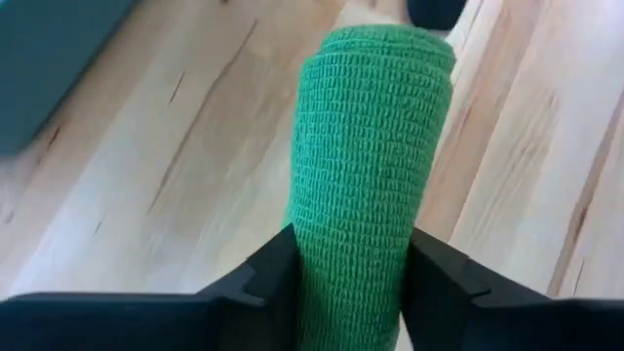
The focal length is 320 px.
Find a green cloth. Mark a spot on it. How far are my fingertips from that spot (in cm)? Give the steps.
Where the fingertips would meet: at (343, 233), depth ≈ 11.0 cm
Green cloth: at (375, 88), depth ≈ 7.7 cm
Forward = object depth - fingertip depth = 7.7 - 11.0 = -3.3 cm
Right of the fingertips ≈ 0.5 cm
Down from the fingertips ≈ -4.1 cm
Distance = √(forward² + right² + down²) = √((-3.3)² + 0.5² + (-4.1)²) = 5.3 cm
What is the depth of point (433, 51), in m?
0.08
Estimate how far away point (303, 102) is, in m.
0.09
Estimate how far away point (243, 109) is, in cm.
19.6
